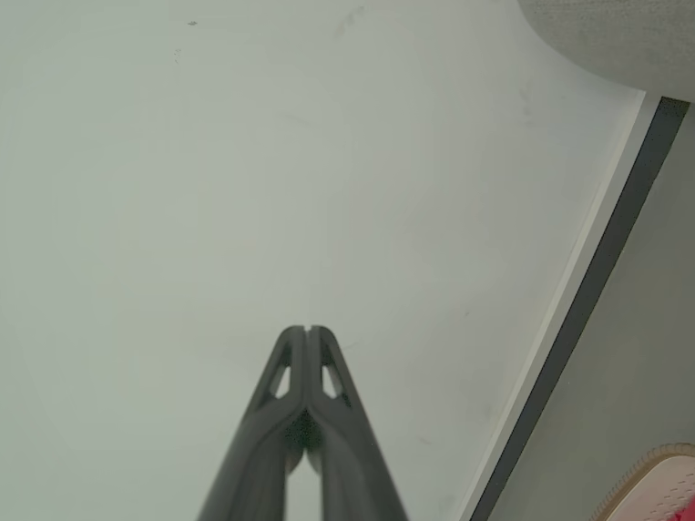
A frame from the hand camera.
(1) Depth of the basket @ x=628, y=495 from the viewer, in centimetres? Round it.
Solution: Depth: 43 cm.
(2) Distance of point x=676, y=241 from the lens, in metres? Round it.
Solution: Roughly 0.59 m from the viewpoint.
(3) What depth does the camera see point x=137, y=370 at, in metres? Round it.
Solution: It's 0.66 m away.
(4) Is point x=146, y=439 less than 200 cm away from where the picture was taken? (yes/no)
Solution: yes
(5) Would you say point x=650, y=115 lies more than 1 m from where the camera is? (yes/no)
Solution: no
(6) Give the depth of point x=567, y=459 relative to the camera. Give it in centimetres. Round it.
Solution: Close to 72 cm.
